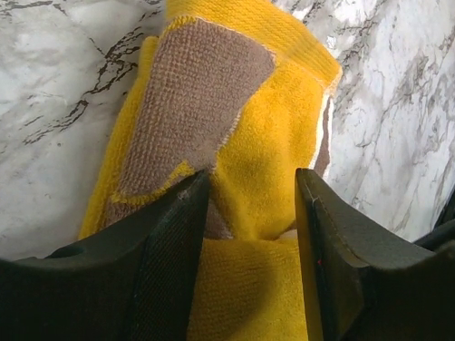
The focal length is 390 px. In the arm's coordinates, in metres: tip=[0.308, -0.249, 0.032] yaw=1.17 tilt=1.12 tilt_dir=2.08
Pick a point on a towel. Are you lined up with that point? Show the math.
Towel: pixel (227, 113)
Where the gripper would land, going straight down: (237, 175)
Offset right in the image ~ -0.012 m
Offset up in the image ~ 0.024 m
Image right, in the arm's axes = (cos(yaw), sin(yaw)) = (cos(1.17), sin(1.17)) = (0.390, 0.921)
Image up, in the arm's axes = (-sin(yaw), cos(yaw)) = (-0.921, 0.390)
Move = offset right * image right + offset up * image up = -0.012 * (0.390, 0.921) + 0.024 * (-0.921, 0.390) = (-0.027, -0.002) m
New position = tip + move = (0.308, -0.249) + (-0.027, -0.002) = (0.281, -0.251) m
Length of the move = sqrt((-0.027)**2 + (-0.002)**2) = 0.027 m
Lined up (within 0.02 m)? 0.027 >= 0.02, so no
